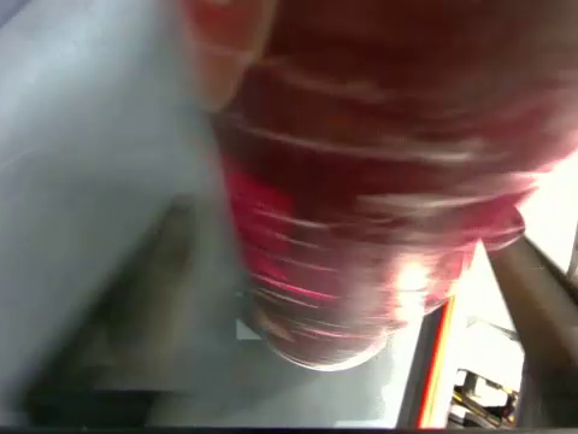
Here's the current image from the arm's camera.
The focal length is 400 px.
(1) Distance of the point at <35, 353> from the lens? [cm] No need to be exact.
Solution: 18 centimetres.
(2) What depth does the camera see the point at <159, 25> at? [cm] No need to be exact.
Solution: 27 centimetres.
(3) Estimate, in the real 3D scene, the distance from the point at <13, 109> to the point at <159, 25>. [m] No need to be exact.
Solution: 0.10 metres.
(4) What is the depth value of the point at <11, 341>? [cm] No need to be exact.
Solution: 18 centimetres.
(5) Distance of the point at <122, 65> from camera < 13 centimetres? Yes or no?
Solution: No.
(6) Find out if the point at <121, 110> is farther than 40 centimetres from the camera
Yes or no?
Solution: No.
